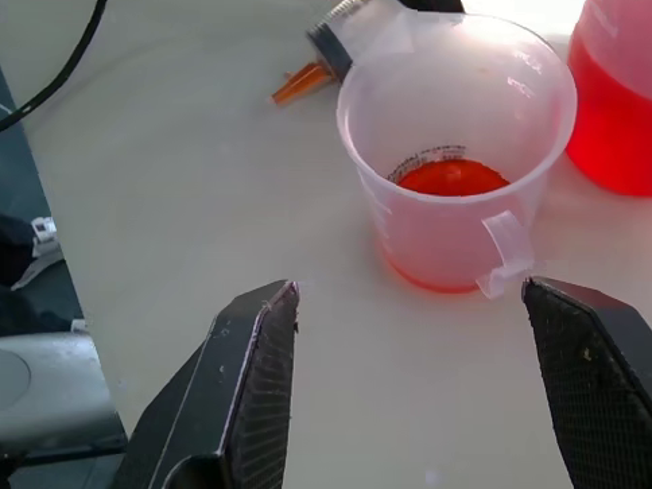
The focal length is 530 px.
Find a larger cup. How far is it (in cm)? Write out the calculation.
Location: (472, 88)
Edges: (407, 278), (483, 17)
Apparent size = √((483 − 407)² + (278 − 17)²) = 272 px
Physical size ≈ 10.5 cm
Depth = focal length × physical size ÷ apparent size = 530 × 10.5 ÷ 272 = 20.5 cm
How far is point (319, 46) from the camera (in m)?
0.263
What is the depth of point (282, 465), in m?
0.080
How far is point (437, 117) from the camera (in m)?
0.223
